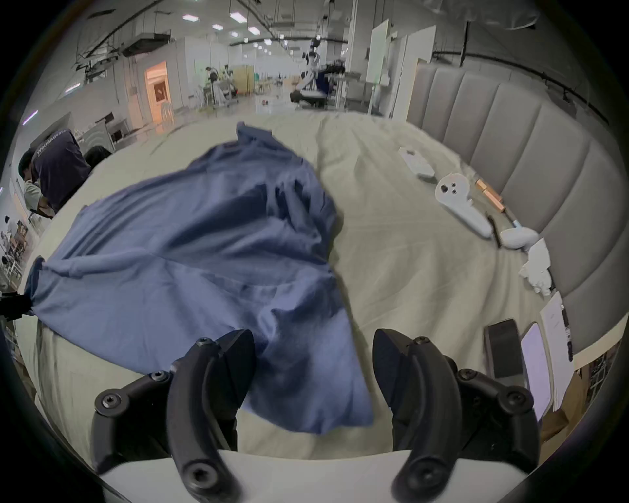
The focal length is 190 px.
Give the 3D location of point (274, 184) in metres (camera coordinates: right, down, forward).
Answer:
(-0.057, -0.096, 0.250)

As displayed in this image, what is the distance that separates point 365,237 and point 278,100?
4813 mm

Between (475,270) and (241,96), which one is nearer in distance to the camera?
(475,270)

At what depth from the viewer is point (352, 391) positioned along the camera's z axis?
0.460ft

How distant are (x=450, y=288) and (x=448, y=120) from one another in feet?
2.120

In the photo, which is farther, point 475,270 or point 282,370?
point 475,270

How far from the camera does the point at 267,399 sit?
130mm

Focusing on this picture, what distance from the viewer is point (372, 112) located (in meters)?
2.950

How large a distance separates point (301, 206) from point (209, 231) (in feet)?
0.367

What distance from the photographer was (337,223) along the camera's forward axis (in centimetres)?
22.6

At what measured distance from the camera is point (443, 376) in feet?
0.208

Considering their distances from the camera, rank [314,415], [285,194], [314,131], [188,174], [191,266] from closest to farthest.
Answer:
[314,415], [191,266], [285,194], [188,174], [314,131]

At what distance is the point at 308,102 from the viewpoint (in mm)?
2821

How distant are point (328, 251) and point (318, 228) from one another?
29 mm

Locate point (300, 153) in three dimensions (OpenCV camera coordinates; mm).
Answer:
(-28, -203, 349)

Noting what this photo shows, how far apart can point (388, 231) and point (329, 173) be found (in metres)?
0.150

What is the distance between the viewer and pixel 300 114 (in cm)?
60.2

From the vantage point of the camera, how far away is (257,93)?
163.25 inches

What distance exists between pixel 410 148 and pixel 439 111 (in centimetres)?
29.7

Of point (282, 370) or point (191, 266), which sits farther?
point (191, 266)

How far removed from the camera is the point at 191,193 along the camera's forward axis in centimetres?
25.5

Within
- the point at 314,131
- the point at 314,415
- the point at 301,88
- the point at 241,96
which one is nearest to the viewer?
the point at 314,415

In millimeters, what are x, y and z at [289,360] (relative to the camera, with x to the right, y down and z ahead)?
(-24, 102, 156)
